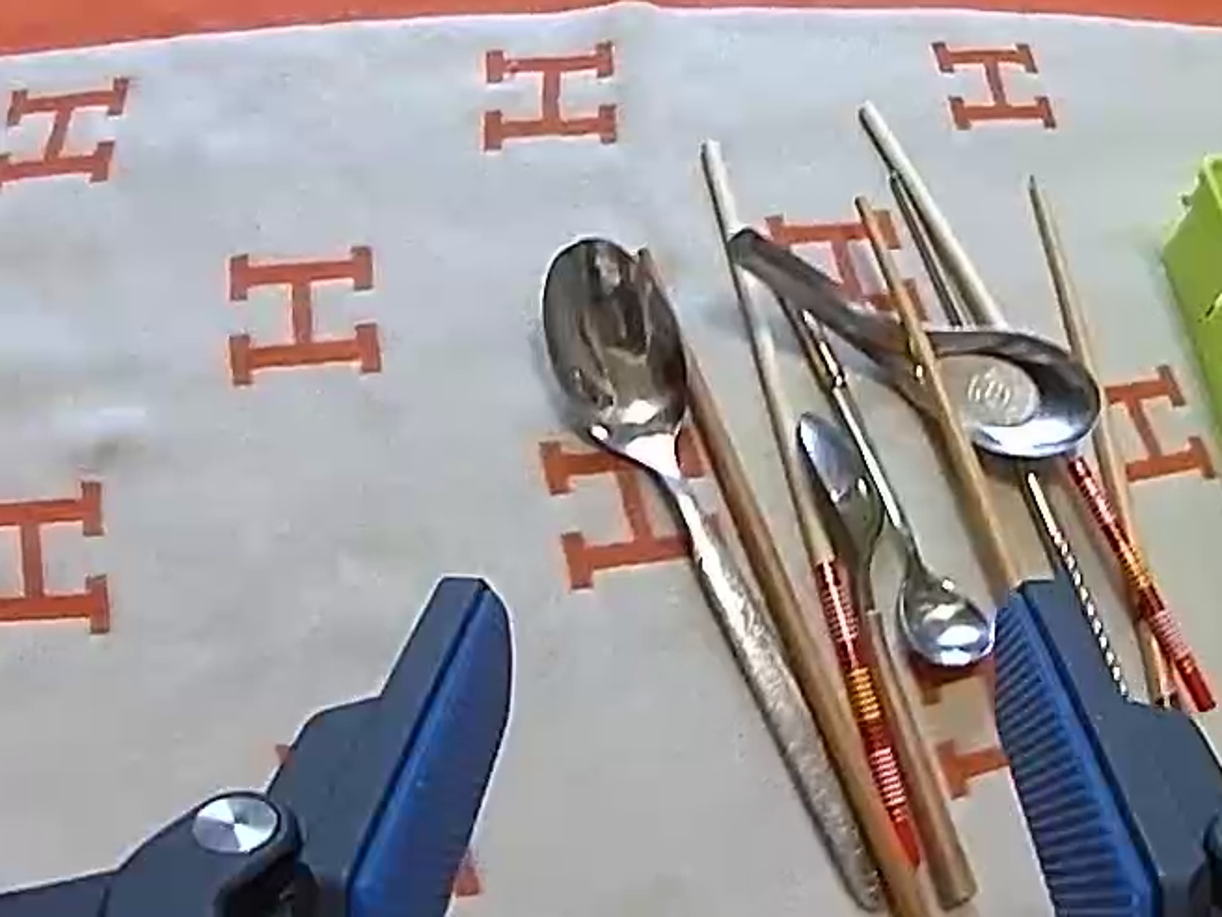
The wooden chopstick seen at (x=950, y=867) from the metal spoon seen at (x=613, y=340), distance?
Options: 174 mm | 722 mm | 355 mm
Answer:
174 mm
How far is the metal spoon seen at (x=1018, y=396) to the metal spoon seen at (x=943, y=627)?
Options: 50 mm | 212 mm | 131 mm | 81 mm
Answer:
81 mm
